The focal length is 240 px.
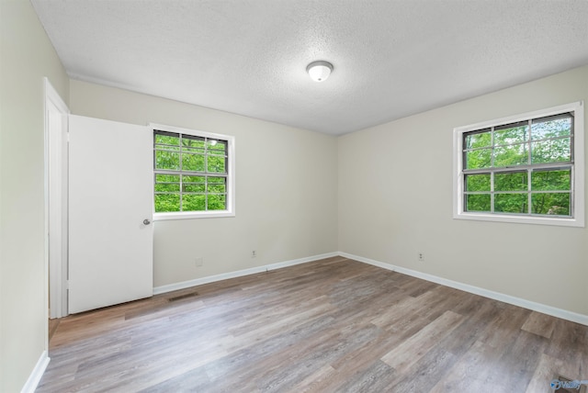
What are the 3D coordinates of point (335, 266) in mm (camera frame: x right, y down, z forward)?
(760, 1278, 4277)

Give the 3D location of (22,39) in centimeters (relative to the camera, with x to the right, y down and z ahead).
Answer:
(-173, -100, 150)

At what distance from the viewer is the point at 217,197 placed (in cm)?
376

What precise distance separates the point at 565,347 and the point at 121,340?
3.83 meters

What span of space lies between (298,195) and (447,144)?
8.32 ft

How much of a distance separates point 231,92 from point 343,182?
294cm

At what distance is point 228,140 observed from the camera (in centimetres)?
375

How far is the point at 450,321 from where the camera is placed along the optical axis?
241 cm

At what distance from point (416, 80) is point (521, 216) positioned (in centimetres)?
208

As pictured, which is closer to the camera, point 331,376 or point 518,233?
point 331,376

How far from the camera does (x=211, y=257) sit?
3.53m

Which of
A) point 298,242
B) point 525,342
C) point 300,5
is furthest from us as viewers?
point 298,242

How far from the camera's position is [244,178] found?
387 cm

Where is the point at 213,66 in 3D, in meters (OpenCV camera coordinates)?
(-0.83, -1.34, 2.42)

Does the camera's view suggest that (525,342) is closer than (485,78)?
Yes

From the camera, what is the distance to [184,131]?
3.35 m

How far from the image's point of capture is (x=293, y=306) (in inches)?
108

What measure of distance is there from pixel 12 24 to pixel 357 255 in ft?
16.2

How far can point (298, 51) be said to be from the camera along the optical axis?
216cm

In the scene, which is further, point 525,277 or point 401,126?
point 401,126

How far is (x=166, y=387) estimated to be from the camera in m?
1.56

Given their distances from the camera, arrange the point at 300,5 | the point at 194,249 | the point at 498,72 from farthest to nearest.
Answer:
1. the point at 194,249
2. the point at 498,72
3. the point at 300,5

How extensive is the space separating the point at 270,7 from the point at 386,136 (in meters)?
3.13
